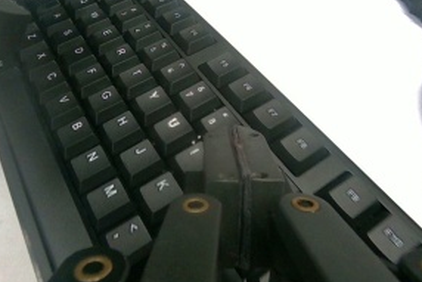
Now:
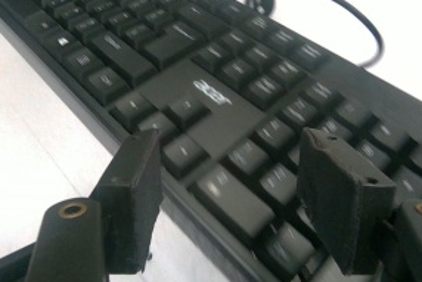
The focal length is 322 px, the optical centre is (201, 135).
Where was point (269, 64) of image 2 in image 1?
out of view
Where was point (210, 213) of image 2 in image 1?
out of view
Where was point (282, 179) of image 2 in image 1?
out of view
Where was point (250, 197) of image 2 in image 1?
out of view
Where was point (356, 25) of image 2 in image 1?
out of view
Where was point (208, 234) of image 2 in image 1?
out of view
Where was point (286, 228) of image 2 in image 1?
out of view
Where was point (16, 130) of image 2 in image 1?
out of view
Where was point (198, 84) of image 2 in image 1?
out of view
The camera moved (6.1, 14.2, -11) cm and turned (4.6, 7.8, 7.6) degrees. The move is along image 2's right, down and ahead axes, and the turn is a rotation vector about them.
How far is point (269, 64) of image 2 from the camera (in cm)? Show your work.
Match in image 1: out of view, so can't triangulate
Estimated depth ≈ 18.1 cm
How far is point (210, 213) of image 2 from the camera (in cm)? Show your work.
Match in image 1: out of view, so can't triangulate
Estimated depth ≈ 13.2 cm
